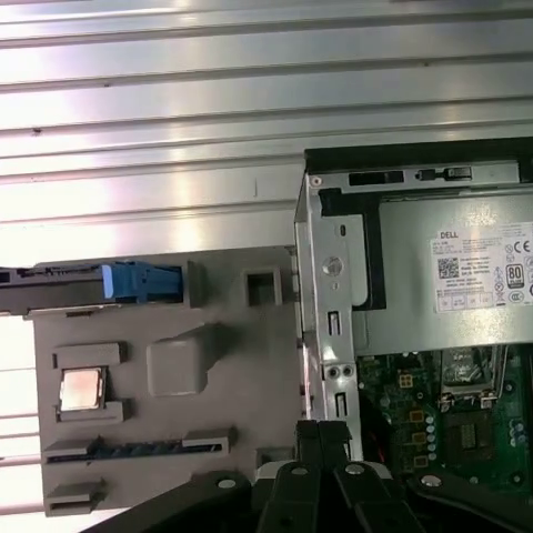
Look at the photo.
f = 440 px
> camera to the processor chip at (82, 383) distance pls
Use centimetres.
35.4 cm from the camera.
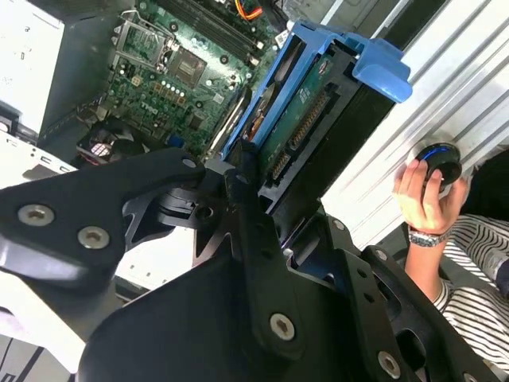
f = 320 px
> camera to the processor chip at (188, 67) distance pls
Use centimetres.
42.9 cm from the camera.
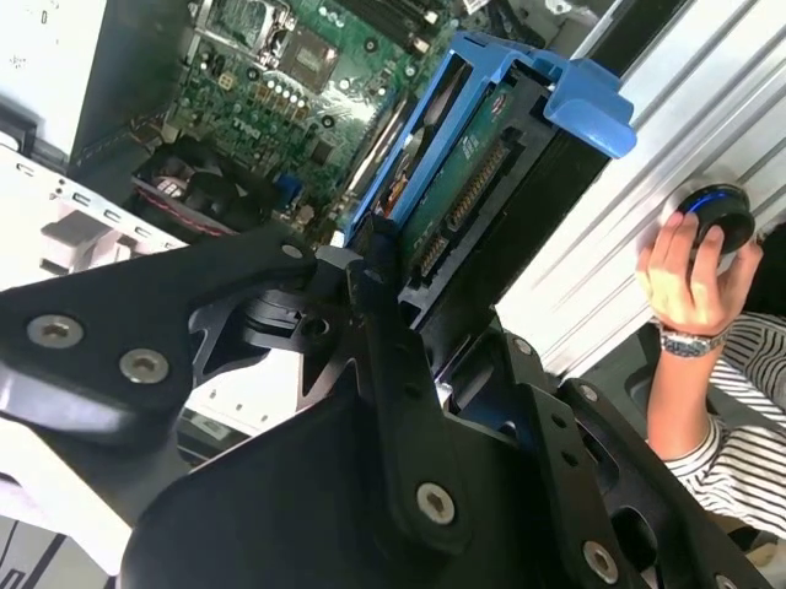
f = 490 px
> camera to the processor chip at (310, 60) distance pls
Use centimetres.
40.8 cm from the camera.
